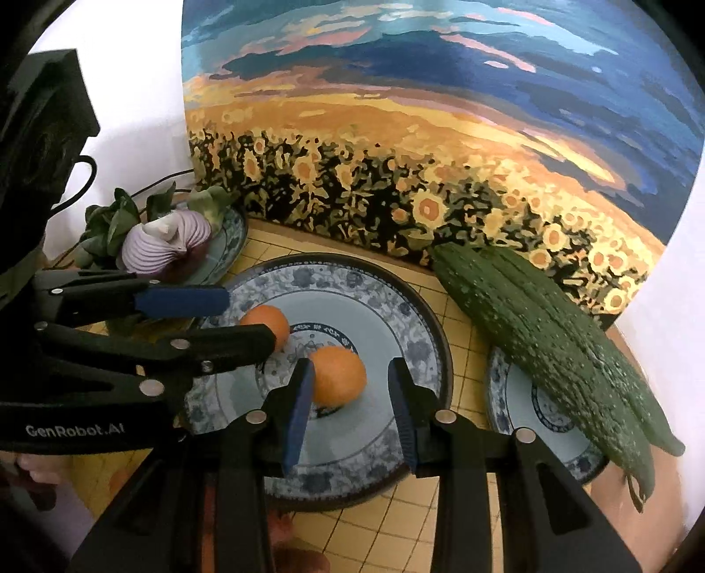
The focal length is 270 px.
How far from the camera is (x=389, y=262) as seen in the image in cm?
23.9

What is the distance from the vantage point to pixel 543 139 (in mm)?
123

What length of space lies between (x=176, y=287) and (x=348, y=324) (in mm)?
115

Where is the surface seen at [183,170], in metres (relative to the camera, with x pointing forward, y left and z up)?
(0.295, 0.237, 0.174)

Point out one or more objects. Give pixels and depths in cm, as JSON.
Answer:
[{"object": "halved red onion", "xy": [165, 243], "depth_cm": 17.8}, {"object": "big blue-patterned plate", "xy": [397, 309], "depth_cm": 19.1}, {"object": "small plate", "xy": [520, 397], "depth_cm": 15.2}, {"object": "bumpy green gourd", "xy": [551, 344], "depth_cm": 12.6}]

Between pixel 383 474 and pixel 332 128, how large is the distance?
23.3 centimetres

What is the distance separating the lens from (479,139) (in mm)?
145

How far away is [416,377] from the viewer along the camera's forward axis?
16.0 centimetres

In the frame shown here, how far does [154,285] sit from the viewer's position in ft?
0.386

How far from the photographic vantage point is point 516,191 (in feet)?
0.515

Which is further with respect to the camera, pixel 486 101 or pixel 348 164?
pixel 348 164

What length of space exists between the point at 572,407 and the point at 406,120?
215 millimetres

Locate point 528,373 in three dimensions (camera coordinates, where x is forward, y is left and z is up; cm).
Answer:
(13.7, -10.8, -4.8)

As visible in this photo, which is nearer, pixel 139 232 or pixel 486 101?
pixel 486 101

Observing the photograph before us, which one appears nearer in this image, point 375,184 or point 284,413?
point 284,413

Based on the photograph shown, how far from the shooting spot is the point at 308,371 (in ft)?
0.356

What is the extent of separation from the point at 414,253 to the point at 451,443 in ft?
0.603

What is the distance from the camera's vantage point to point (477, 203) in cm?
17.7
